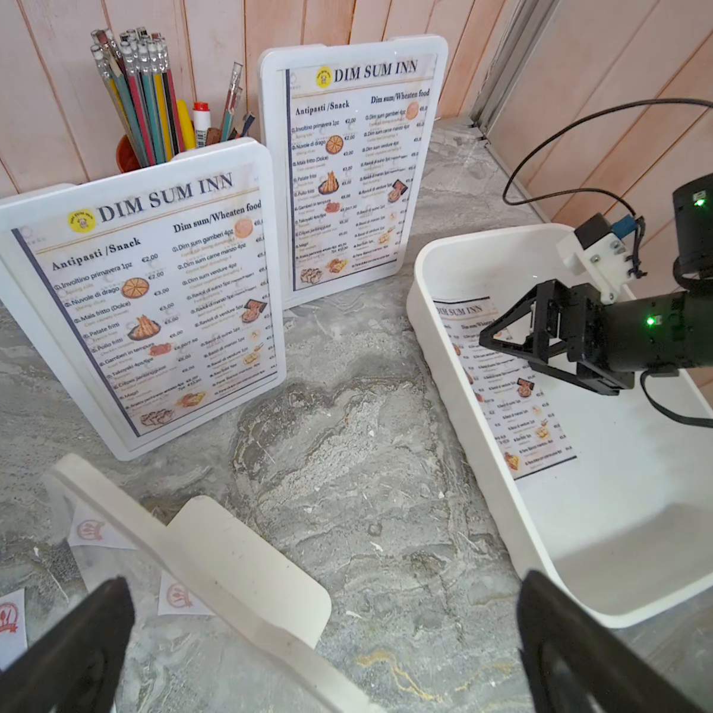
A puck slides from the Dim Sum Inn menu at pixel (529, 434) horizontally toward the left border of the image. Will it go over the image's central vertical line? yes
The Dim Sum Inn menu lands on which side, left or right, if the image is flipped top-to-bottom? right
